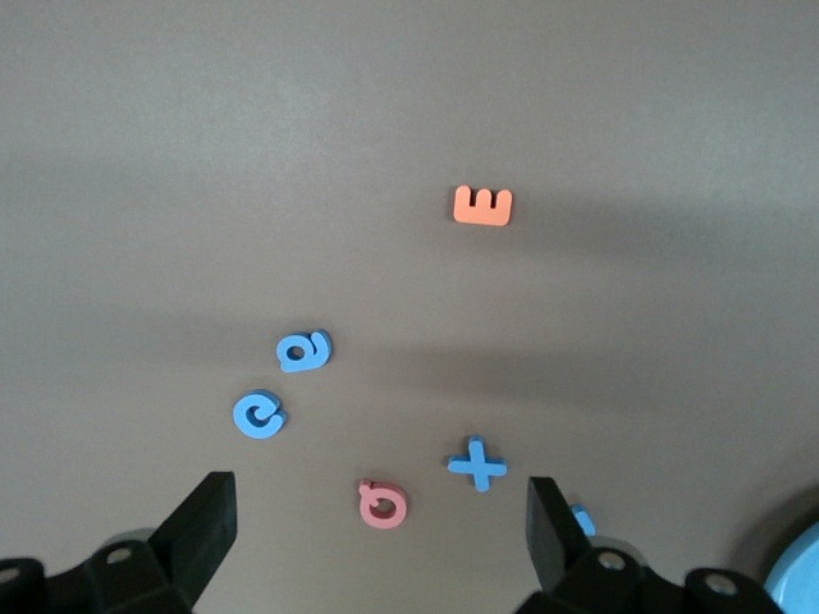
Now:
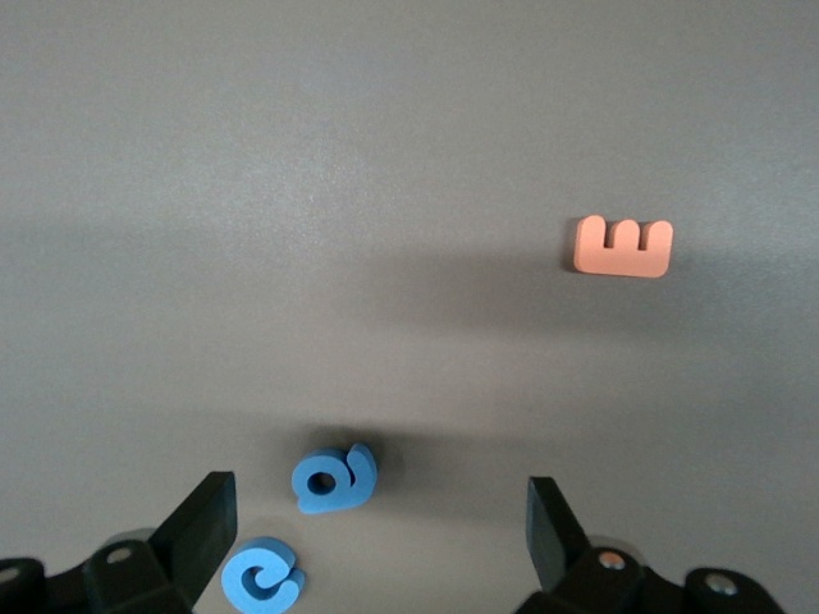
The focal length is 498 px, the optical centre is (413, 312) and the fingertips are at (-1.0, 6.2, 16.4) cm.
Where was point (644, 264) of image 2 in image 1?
[494, 217]
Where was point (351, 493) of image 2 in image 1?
[315, 359]
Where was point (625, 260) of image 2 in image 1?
[483, 214]
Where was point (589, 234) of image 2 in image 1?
[460, 198]
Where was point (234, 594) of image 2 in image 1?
[242, 424]
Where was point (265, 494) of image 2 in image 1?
[259, 361]
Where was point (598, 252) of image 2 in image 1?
[466, 209]
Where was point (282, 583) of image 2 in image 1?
[271, 417]
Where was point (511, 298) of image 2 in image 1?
[413, 237]
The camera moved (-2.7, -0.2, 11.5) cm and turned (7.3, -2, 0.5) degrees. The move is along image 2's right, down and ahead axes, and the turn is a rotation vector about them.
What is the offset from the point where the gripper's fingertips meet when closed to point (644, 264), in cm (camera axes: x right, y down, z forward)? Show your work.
In image 1: (494, 217)
Lens distortion: small
With the camera's turn undone = (494, 217) rotated by (-7.3, 2, -0.5) degrees = (510, 280)
Disparity in x = 510 - 644 = -134 px
Pixels from centre = 510 - 413 = 97 px
Depth = (focal length * move right - pixels from centre * move ahead) / disparity = (498 * (-2.7) - 97 * 11.5) / (-134) = (-1344.6 - 1115.5) / (-134) = -2460.1 / (-134) = 18.4 cm
Right of the camera = (x - centre x) * depth / focal length = (644 - 413) * 18.4 / 498 = 8.5 cm
Down from the camera = (y - centre y) * depth / focal length = (264 - 312) * 18.4 / 498 = -1.8 cm
Offset = (right, down, depth) - fingertips = (8.5, -1.8, 18.4) - (-1.0, 6.2, 16.4) = (9.5, -8.0, 2.0) cm
Would closing now pinch that exact spot? no
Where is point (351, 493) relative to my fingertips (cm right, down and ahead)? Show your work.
In image 1: (315, 359)
Lens distortion: small
With the camera's turn undone = (315, 359) rotated by (-7.3, 2, -0.5) degrees = (332, 424)
Disparity in y = 424 - 493 = -69 px
Pixels from centre = 424 - 312 = 112 px
Depth = (focal length * move down - pixels from centre * move ahead) / disparity = (498 * (-0.2) - 112 * 11.5) / (-69) = (-99.6 - 1288) / (-69) = -1387.6 / (-69) = 20.1 cm
Right of the camera = (x - centre x) * depth / focal length = (351 - 413) * 20.1 / 498 = -2.5 cm
Down from the camera = (y - centre y) * depth / focal length = (493 - 312) * 20.1 / 498 = 7.3 cm
Offset = (right, down, depth) - fingertips = (-2.5, 7.3, 20.1) - (-1.0, 6.2, 16.4) = (-1.5, 1.1, 3.7) cm
Would closing now pinch that exact spot? no
